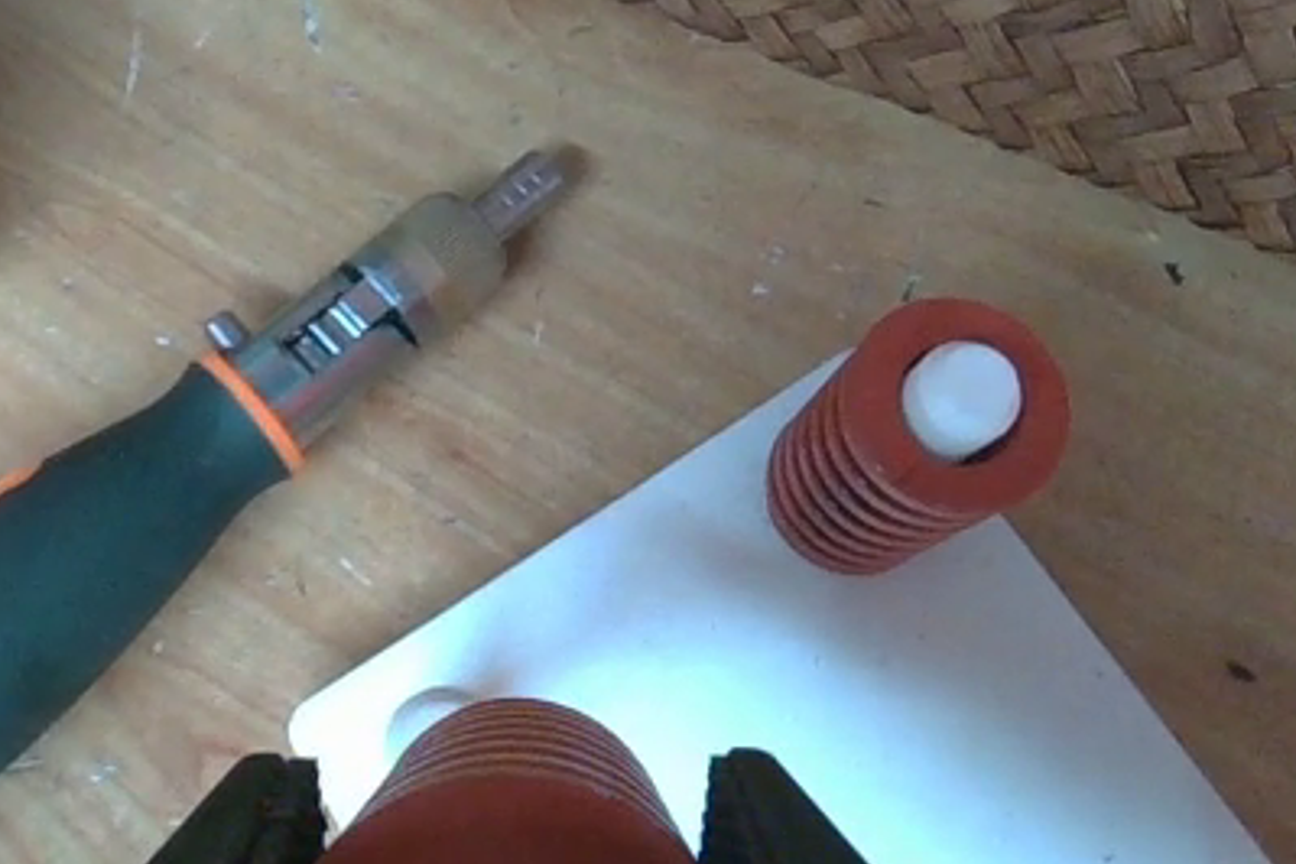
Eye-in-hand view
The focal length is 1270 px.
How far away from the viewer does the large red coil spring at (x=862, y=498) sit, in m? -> Roughly 0.177 metres from the viewpoint.
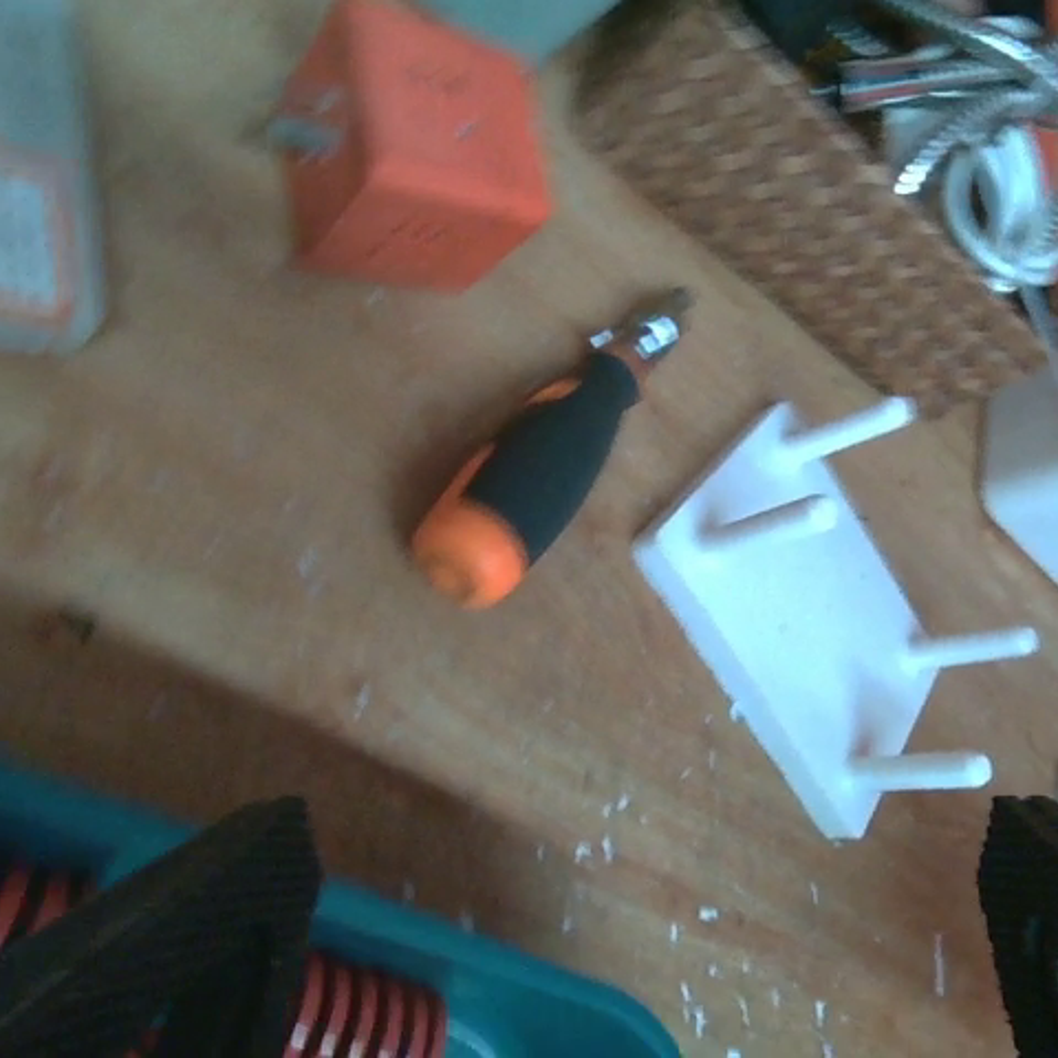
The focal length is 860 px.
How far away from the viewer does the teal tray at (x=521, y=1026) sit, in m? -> Roughly 0.235 metres from the viewpoint.
